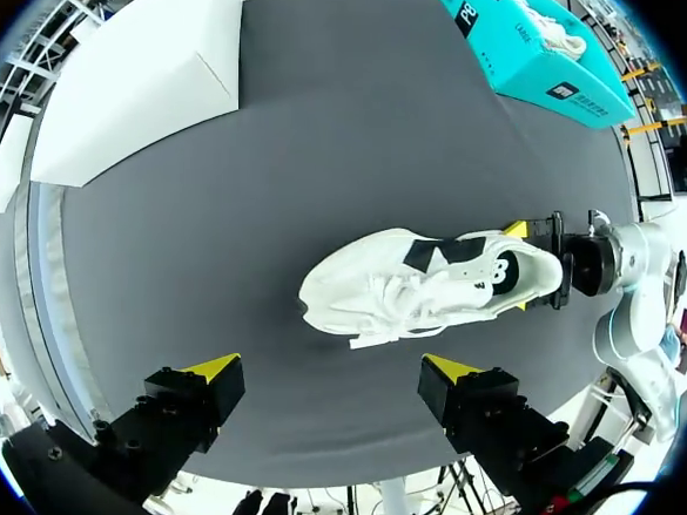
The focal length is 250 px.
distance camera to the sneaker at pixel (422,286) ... 21.3 centimeters
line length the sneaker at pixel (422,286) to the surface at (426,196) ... 13.6 centimeters
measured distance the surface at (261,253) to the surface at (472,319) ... 25.0 centimeters
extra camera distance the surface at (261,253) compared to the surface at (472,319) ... 7.0 centimeters
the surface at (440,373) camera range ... 8.4 centimeters
